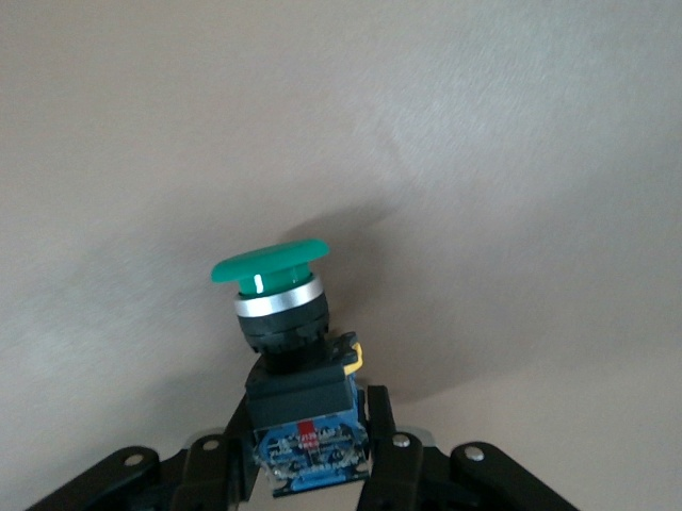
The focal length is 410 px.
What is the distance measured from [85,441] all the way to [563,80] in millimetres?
241

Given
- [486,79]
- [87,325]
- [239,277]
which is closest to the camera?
[239,277]

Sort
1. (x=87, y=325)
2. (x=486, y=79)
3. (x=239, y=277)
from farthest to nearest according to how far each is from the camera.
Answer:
(x=87, y=325), (x=486, y=79), (x=239, y=277)

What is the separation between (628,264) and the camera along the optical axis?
0.16m

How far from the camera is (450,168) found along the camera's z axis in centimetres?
15.4

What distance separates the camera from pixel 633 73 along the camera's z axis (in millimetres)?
146

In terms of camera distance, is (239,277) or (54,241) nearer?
(239,277)

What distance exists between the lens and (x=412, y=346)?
0.17m

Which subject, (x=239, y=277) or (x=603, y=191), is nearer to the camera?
(x=239, y=277)

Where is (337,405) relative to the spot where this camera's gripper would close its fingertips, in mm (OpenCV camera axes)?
(9, -13, -34)

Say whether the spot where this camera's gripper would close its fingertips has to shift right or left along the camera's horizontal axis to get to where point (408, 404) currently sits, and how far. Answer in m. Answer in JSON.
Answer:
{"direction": "right", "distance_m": 0.038}

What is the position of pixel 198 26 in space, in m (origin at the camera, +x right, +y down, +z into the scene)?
(-0.053, -0.084, 0.149)

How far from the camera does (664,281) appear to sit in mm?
158

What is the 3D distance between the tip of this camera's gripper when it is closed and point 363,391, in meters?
0.02

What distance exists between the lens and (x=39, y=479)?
0.18 meters

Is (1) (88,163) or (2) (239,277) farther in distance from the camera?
(1) (88,163)

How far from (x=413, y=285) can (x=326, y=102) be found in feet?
0.25

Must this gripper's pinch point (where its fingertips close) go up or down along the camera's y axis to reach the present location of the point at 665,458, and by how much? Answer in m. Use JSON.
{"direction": "down", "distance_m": 0.024}

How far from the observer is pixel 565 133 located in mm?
150

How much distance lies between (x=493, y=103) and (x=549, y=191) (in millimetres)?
39

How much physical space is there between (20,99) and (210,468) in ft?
0.50

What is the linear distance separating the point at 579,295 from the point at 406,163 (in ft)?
0.28

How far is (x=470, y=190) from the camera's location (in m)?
0.15

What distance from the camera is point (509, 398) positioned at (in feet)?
0.55

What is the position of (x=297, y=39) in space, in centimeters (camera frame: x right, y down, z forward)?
(-1.7, -7.9, 14.9)

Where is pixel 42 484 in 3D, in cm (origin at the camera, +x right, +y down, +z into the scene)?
(-13.4, 10.1, 18.1)

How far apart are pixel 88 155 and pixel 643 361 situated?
233mm
